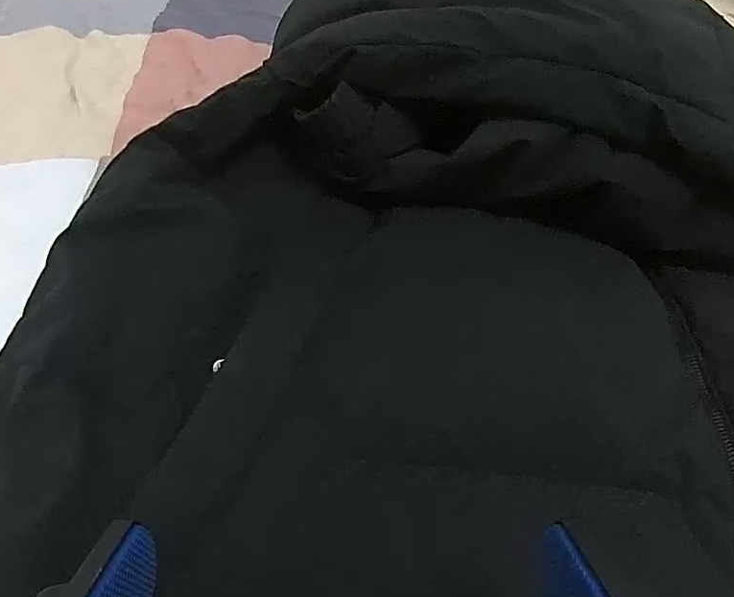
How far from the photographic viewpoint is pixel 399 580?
155 millimetres

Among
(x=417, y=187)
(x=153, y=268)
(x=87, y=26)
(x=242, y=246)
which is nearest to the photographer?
(x=153, y=268)

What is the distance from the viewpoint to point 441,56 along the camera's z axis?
10.52 inches

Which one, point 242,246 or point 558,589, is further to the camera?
point 242,246

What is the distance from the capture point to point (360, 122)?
0.281 meters

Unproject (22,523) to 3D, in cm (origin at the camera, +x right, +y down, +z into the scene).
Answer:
(-10.0, 6.3, 14.1)

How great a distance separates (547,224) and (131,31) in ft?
1.373

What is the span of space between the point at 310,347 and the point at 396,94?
138 mm

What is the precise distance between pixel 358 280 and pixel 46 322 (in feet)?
0.424

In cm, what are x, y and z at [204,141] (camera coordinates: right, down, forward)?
(-7.6, -7.6, 26.8)

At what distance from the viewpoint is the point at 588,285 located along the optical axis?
0.271 meters

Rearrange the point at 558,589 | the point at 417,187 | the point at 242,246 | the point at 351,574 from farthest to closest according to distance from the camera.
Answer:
the point at 417,187
the point at 242,246
the point at 351,574
the point at 558,589

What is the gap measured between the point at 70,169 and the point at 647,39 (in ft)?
1.101

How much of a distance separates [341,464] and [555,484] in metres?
0.074

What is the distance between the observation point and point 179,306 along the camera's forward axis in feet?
0.714

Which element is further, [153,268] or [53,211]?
[53,211]

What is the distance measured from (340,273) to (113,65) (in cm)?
32.3

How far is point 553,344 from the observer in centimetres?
23.5

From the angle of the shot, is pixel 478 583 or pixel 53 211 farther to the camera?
pixel 53 211

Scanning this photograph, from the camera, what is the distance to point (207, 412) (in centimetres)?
19.0

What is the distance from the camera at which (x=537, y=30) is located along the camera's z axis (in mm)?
265

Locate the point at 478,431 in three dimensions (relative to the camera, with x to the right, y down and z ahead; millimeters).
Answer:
(39, 46, 198)

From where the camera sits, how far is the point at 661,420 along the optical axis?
214 mm
